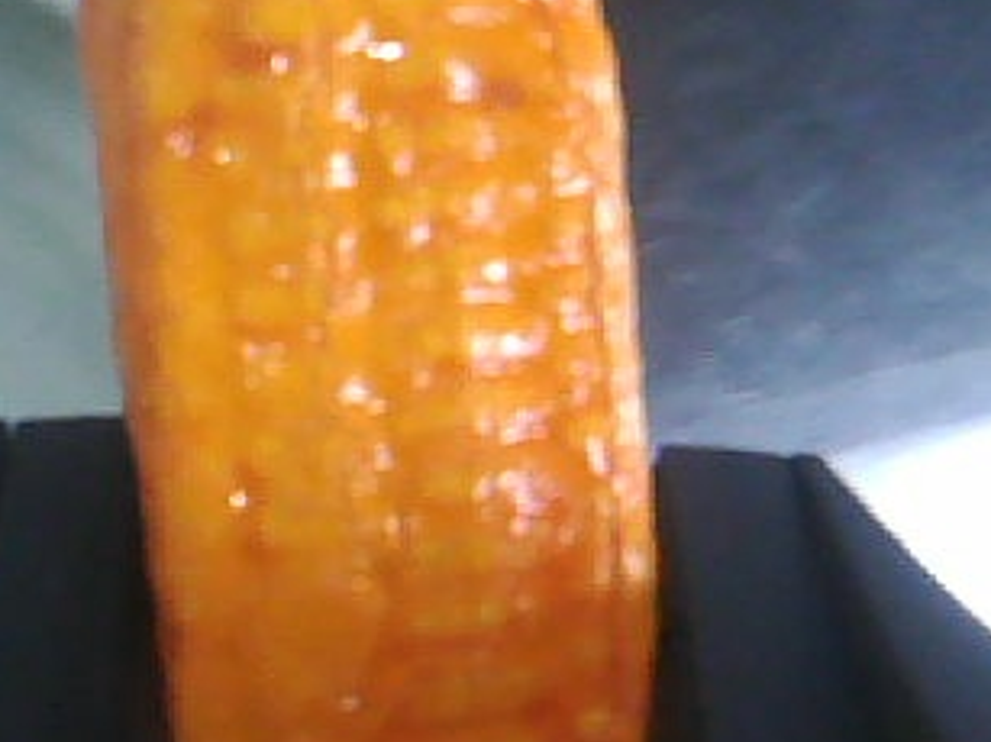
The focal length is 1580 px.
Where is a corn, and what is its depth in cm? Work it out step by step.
Position in the image: (356, 79)
Opposite edges: (114, 282), (627, 223)
Span in pixels = sqrt((627 - 114)^2 + (282 - 223)^2) = 516 px
Physical span ≈ 3.0 cm
Depth = focal length * physical span / span in pixels = 1580 * 3.0 / 516 = 9.2 cm
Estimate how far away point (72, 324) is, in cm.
19.4
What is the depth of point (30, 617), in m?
0.089
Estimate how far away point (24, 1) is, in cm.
18.0
